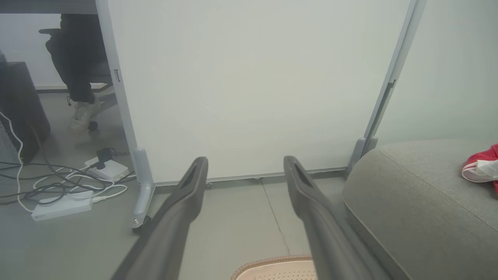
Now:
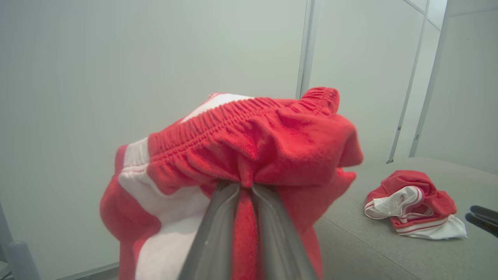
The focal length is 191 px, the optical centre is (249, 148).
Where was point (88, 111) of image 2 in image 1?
[194, 45]
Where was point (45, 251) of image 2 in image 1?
[158, 160]
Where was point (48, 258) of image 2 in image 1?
[159, 165]
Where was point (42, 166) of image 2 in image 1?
[160, 91]
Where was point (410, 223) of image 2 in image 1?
out of view
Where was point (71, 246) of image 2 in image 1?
[175, 160]
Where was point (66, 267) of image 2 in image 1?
[170, 175]
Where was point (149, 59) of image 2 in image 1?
out of view
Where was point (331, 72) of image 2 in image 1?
[451, 9]
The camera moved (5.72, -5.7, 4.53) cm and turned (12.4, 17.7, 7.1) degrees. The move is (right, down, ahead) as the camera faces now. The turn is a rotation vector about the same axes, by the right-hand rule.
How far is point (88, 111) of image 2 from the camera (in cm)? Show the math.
In image 1: (194, 45)
Lens distortion: too large to triangulate
Estimated depth ≈ 47.4 cm
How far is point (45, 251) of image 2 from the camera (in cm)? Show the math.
In image 1: (158, 160)
Lens distortion: too large to triangulate
Estimated depth ≈ 49.7 cm
